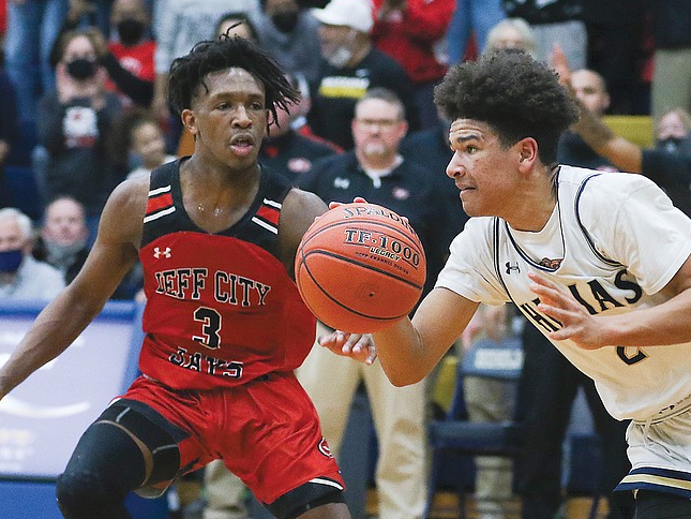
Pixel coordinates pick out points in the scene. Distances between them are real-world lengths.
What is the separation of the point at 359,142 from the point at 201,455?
590 centimetres

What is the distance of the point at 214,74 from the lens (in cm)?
964

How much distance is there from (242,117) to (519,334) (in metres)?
7.27

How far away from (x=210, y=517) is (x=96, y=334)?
1.32m

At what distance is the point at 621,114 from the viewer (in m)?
19.1

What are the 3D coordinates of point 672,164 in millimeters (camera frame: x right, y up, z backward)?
(1843, 535, -14191)

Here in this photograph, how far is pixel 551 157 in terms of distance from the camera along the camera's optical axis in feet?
26.0

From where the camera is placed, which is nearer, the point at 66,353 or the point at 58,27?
the point at 66,353

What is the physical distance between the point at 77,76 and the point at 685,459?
39.6 feet

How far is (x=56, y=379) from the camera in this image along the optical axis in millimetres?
15096

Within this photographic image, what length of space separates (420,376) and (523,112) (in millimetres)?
995

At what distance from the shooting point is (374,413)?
14.7 m

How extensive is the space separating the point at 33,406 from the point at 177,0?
221 inches

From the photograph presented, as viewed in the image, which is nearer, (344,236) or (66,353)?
(344,236)

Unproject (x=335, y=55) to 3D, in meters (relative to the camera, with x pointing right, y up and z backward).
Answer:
(-0.07, 1.43, -17.63)

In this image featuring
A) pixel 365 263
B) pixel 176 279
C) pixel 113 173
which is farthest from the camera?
pixel 113 173

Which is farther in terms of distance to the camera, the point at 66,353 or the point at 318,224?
the point at 66,353

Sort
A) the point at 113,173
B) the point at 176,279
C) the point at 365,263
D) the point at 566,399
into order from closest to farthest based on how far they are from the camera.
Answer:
the point at 365,263, the point at 176,279, the point at 566,399, the point at 113,173

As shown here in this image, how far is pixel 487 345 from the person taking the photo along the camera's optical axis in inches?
627

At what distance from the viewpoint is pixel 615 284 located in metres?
7.66

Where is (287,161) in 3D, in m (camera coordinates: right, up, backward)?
(-0.37, 0.62, -16.00)

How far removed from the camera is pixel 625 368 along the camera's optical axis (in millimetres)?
7829

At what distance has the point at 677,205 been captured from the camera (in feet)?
46.5
